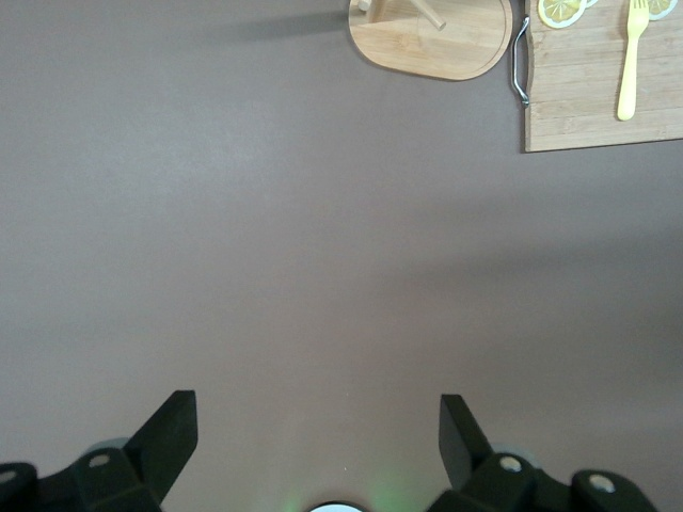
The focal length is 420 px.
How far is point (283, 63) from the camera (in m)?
0.56
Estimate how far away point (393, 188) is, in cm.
60.0
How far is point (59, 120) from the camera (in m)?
0.57
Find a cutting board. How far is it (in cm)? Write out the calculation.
Position in the image: (392, 34)
Endpoints: (353, 40), (509, 40)
Span in the image = 509 - 353 = 156 px
Actual span ≈ 21.0 cm
Distance from the camera = focal length * actual span / span in the image = 420 * 21.0 / 156 = 56.5 cm
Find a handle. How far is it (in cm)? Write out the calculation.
Position in the image: (626, 95)
Endpoints: (624, 119), (636, 40)
Span in the image = sqrt((636 - 624)^2 + (119 - 40)^2) = 80 px
Actual span ≈ 10.1 cm
Distance from the camera = focal length * actual span / span in the image = 420 * 10.1 / 80 = 53.0 cm
